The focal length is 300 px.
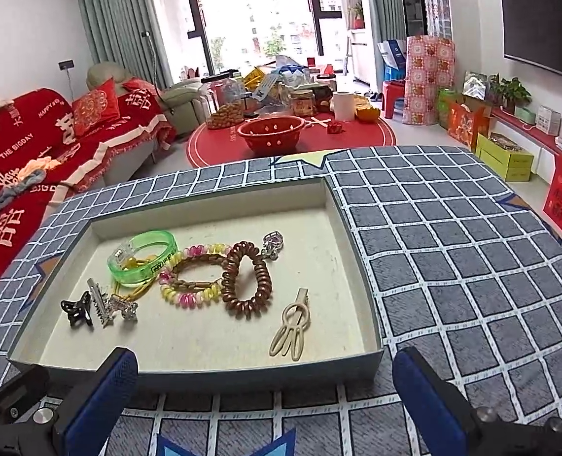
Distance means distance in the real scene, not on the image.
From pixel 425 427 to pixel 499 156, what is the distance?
1.936m

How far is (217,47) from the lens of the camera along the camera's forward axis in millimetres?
3955

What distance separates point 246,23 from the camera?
3.734m

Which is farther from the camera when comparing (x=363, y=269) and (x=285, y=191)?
(x=285, y=191)

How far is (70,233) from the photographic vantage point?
0.382 meters

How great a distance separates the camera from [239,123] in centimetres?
113.2

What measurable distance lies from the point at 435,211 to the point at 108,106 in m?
2.189

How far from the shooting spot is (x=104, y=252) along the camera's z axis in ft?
1.043

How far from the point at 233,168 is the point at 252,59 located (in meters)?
4.405

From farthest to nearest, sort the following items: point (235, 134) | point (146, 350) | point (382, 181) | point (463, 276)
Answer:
1. point (235, 134)
2. point (382, 181)
3. point (463, 276)
4. point (146, 350)

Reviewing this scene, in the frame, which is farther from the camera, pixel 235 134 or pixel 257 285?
pixel 235 134

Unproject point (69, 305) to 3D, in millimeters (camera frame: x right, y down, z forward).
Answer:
(-193, 66, 222)

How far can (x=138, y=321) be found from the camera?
222mm

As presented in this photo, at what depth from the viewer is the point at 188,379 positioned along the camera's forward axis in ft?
0.496

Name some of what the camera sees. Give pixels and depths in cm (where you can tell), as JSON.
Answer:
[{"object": "shallow box tray", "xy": [197, 374], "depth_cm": 14.7}, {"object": "silver clip", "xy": [99, 305], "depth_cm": 23.2}, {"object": "brown coil hair tie", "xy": [247, 285]}, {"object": "green bangle", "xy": [143, 255]}, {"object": "beige hair clip", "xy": [294, 327], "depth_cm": 20.2}]

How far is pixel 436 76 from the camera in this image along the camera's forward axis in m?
2.029

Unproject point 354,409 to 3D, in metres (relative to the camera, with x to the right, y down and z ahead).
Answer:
(0.045, 0.105, 0.151)

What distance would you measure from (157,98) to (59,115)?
30.74 inches
